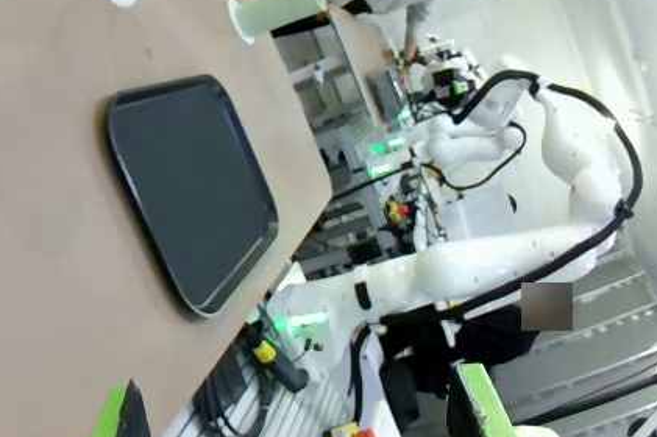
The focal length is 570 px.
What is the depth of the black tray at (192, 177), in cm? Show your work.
Physical size ≈ 26.0 cm
Opposite edges: (153, 87), (238, 282)
Size in the image = sqrt((238 - 153)^2 + (282 - 87)^2) = 213 px
Distance from the camera = focal length * physical size / size in the image = 570 * 26.0 / 213 = 69.6 cm
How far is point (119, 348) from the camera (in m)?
0.476
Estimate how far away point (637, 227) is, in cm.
441.7
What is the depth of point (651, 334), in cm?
354.8
